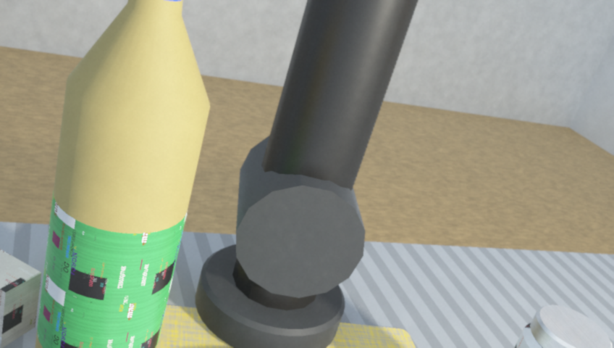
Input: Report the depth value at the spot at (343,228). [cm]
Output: 51.9 centimeters
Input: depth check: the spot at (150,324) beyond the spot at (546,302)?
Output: no
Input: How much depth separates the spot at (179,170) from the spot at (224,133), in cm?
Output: 254.1 centimeters
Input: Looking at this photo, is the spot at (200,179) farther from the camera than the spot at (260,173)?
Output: yes
